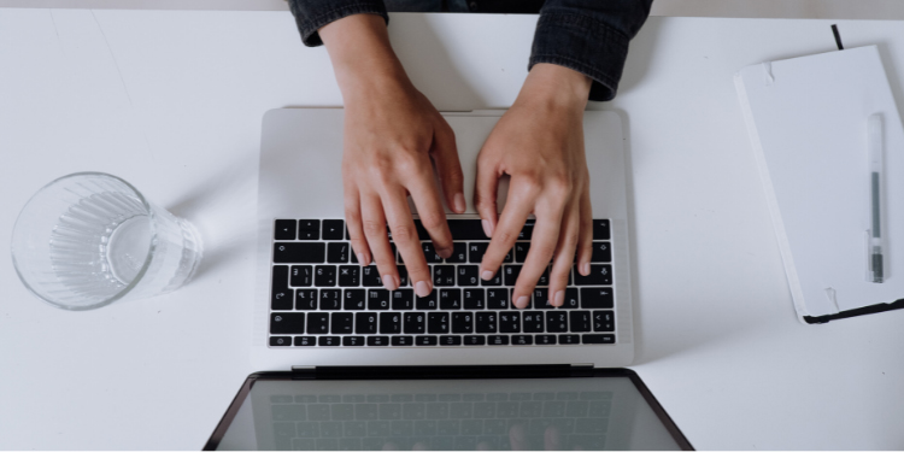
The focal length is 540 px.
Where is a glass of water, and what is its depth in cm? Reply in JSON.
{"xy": [99, 242], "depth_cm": 43.0}
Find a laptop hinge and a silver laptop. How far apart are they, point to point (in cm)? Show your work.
Laptop hinge: at (441, 371), depth ~ 41.1 cm
Silver laptop: at (458, 304), depth ~ 42.2 cm
Gap across the image ~ 5.2 cm
Depth gap = 42.2 - 41.1 = 1.1 cm
Straight-line distance = sqrt(gap across the image**2 + depth gap**2) = sqrt(5.2**2 + 1.1**2) = 5.3 cm
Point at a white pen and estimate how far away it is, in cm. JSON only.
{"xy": [875, 198], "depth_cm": 43.9}
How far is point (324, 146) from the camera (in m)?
0.452
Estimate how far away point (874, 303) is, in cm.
43.3
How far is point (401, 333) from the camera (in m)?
0.418
